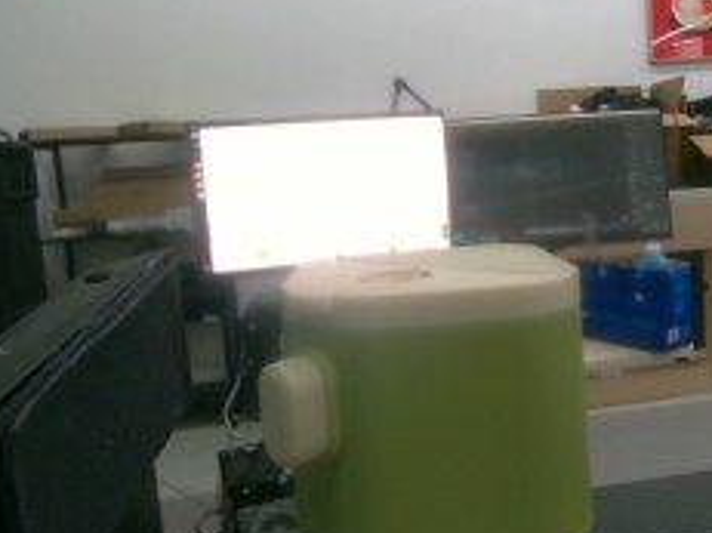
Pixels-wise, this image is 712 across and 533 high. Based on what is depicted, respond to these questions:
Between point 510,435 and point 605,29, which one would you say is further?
point 605,29

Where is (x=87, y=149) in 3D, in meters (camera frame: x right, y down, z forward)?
(-1.134, -0.505, 2.963)

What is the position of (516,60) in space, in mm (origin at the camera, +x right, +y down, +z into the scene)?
(707, -907, 2847)

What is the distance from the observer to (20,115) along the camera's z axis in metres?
2.85

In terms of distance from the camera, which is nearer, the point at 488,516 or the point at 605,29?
the point at 488,516

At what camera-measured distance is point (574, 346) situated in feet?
0.41

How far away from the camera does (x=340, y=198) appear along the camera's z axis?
1.57 m

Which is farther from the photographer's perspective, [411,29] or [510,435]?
[411,29]

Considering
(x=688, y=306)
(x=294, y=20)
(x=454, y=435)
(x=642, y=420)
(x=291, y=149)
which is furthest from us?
(x=294, y=20)

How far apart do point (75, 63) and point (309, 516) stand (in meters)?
3.04

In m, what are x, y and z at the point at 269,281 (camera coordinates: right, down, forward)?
(-0.358, 0.063, 2.922)

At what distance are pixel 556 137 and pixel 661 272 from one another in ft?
1.55

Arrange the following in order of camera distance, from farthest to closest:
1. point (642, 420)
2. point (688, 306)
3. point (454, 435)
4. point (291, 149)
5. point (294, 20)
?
point (294, 20), point (642, 420), point (291, 149), point (688, 306), point (454, 435)

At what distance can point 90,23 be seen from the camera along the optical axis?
2.79 metres

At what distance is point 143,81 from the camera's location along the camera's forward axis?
2.83 metres

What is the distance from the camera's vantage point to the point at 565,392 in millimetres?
125

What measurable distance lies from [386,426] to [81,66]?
3044 millimetres

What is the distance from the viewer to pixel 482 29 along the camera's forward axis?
2825 mm

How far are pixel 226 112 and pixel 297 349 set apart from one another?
2857 millimetres

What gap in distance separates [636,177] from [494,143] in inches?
13.78

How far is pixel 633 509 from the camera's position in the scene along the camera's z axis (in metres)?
0.67

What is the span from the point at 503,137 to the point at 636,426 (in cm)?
140.9

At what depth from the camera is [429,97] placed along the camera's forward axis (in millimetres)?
2861
